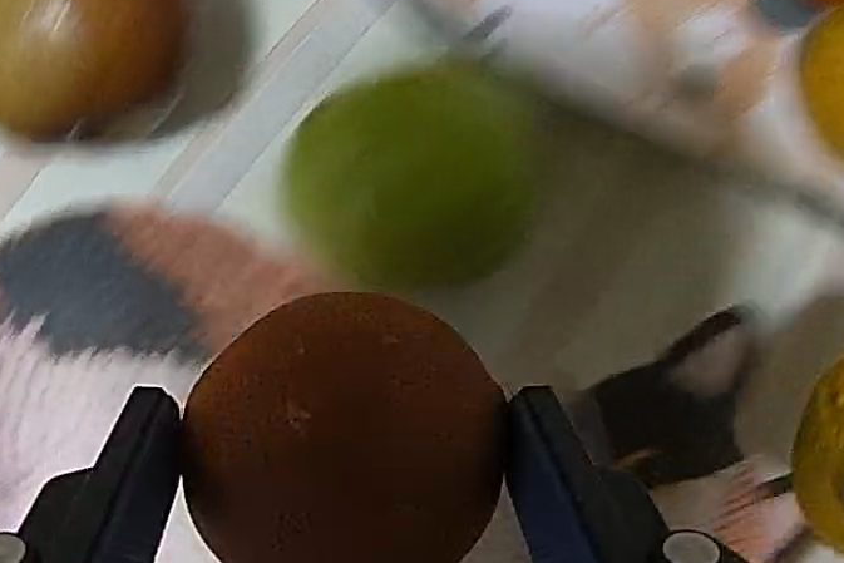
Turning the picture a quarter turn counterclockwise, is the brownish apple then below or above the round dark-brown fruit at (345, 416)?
below
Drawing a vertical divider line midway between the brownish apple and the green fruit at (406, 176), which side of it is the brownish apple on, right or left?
left
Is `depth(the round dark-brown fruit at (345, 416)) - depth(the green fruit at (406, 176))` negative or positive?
negative
